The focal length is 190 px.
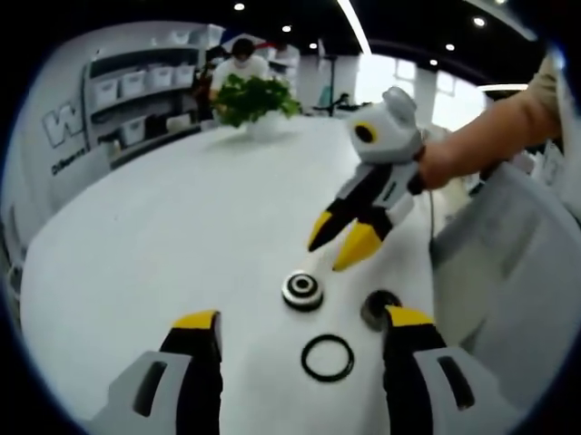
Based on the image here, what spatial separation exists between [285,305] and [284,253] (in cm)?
7.7

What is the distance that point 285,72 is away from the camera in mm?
3225

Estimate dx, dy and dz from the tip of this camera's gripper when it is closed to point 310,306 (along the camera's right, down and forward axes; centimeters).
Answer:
(0.9, 2.5, 6.1)

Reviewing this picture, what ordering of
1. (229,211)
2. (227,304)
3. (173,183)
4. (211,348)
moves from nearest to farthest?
(211,348), (227,304), (229,211), (173,183)

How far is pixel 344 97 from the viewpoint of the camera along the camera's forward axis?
3.640m

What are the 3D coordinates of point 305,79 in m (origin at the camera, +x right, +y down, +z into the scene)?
(0.213, -3.635, 3.913)

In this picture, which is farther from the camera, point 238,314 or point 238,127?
point 238,127

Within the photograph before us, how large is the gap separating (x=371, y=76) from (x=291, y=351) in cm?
532.5

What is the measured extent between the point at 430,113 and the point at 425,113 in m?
0.159

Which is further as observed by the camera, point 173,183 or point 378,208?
point 173,183

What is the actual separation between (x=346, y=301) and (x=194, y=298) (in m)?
0.168

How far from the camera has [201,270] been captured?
8.50 inches

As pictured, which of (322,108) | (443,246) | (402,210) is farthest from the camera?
(322,108)

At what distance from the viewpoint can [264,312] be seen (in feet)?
0.587

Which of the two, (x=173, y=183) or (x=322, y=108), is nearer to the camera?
(x=173, y=183)

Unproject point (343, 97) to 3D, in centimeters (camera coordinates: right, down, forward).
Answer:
(105.9, -284.9, 363.9)

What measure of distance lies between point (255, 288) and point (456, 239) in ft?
0.969

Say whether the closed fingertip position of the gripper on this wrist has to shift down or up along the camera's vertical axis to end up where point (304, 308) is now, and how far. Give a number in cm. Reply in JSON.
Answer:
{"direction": "down", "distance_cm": 2.6}

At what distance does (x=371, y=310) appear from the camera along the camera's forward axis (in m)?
0.160

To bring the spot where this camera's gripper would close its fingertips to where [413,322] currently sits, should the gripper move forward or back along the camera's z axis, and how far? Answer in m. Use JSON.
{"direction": "back", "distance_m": 0.036}

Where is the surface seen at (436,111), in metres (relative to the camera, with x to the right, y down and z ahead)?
(3.465, -2.753, 3.271)

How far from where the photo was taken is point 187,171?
1.578 ft

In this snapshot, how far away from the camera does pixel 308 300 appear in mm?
172

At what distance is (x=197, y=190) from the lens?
38.4 centimetres

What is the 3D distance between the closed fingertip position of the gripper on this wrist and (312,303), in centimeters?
6.4

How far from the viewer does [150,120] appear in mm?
1465

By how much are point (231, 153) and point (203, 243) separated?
1.451ft
